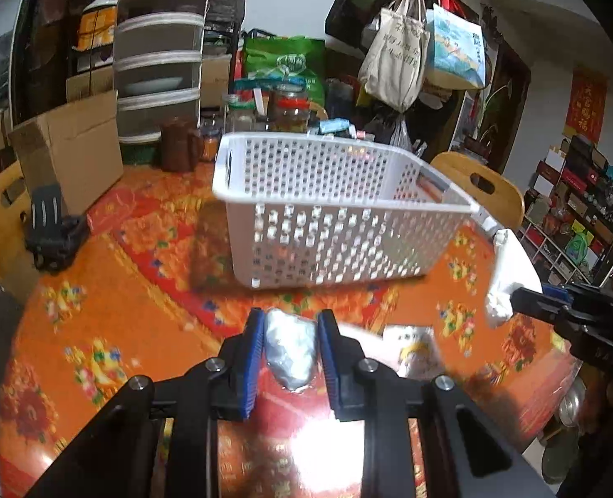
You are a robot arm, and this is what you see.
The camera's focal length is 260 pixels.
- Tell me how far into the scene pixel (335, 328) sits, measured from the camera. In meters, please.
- 0.103 m
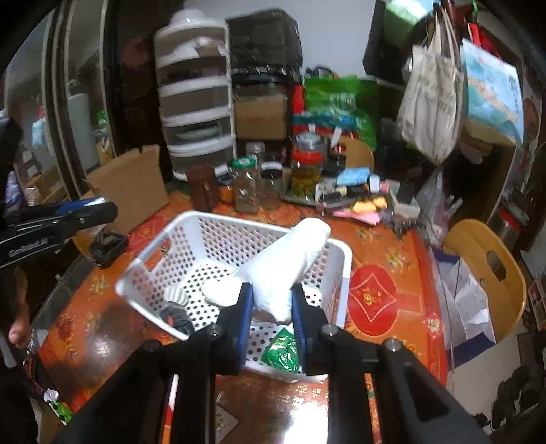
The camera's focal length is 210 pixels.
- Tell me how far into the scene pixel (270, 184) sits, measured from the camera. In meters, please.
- 0.545 m
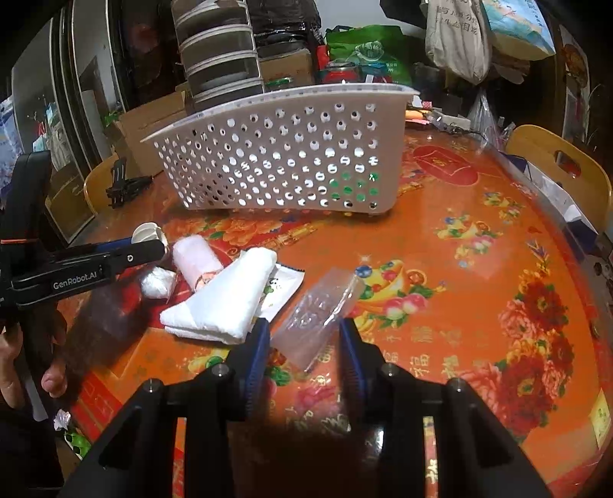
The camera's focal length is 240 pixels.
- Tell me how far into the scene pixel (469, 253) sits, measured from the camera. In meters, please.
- 0.173 m
